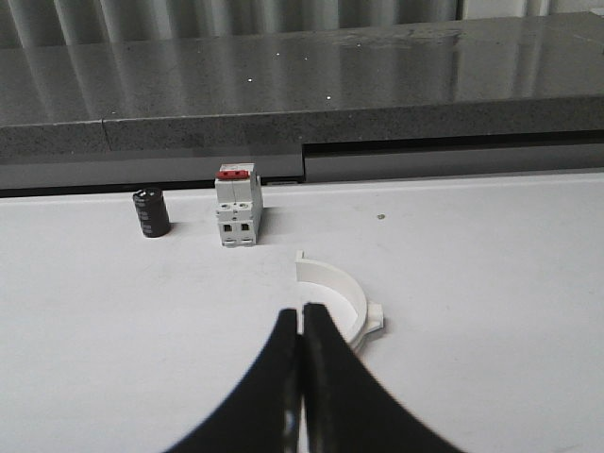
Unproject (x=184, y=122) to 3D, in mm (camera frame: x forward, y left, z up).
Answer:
(537, 132, 108)

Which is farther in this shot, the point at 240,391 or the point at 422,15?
the point at 422,15

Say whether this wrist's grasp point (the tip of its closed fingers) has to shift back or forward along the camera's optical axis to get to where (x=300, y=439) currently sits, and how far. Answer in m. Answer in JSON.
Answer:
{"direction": "back", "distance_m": 0.031}

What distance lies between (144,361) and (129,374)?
1.3 cm

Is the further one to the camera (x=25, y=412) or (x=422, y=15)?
(x=422, y=15)

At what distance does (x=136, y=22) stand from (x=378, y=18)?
1.870 ft

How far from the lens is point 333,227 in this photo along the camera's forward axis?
487 mm

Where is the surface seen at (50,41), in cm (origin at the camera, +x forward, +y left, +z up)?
(114.5, 60.7, 42.6)

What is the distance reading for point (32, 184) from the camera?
1.980ft

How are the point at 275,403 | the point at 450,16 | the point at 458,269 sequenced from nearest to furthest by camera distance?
the point at 275,403 < the point at 458,269 < the point at 450,16

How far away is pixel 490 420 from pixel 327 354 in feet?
0.80

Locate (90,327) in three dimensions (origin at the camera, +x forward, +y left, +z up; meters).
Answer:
(0.379, 0.169, -0.091)

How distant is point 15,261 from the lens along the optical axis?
47.1 cm

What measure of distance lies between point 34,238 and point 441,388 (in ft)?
1.44

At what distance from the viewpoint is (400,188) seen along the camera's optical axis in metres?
0.55

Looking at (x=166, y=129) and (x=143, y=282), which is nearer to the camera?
(x=143, y=282)

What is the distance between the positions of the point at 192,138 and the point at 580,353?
1.419 ft

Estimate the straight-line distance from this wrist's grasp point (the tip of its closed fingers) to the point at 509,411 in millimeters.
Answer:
230

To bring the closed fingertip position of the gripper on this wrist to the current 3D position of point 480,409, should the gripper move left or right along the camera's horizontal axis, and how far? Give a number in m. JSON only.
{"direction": "right", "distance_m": 0.110}

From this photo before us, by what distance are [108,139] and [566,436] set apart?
1.705 feet

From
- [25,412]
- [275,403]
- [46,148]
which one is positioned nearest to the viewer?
[275,403]

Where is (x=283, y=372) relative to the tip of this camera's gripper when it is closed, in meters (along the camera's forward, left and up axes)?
(-0.034, 0.006, 0.004)

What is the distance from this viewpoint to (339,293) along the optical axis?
39.4 cm

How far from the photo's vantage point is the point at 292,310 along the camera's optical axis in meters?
0.11

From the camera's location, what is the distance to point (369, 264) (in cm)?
42.8

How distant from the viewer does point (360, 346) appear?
1.115 ft

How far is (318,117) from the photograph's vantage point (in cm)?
52.7
